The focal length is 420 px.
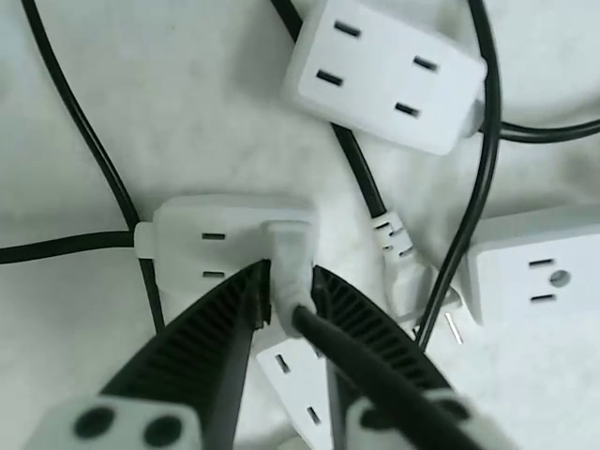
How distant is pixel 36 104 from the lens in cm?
13.7

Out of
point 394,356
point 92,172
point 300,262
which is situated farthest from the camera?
point 92,172

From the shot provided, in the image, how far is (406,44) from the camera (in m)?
0.105

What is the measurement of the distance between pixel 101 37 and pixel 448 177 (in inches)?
4.61

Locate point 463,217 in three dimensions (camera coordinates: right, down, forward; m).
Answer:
(0.051, 0.000, 0.130)

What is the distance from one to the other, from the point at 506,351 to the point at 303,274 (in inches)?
3.69

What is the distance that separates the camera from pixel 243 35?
12.8 cm

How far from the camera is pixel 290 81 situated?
0.366 feet

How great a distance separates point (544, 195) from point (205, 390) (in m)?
0.122

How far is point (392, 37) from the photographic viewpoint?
0.104 m

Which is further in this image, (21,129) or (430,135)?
(21,129)

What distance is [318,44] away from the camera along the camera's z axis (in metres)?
0.105

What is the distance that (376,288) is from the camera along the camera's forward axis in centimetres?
15.3

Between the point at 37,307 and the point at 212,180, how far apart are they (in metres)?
0.083

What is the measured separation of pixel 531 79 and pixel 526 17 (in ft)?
0.058

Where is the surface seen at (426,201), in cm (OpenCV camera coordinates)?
(4.4, -0.6, 14.3)

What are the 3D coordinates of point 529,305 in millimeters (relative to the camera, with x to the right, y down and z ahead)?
(70, 26, 129)

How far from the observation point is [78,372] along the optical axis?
0.548ft

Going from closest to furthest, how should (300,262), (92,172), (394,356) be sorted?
(394,356)
(300,262)
(92,172)

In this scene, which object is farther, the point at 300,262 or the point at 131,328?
the point at 131,328

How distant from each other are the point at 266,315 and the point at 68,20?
10.7cm

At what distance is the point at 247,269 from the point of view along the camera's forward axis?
123 millimetres
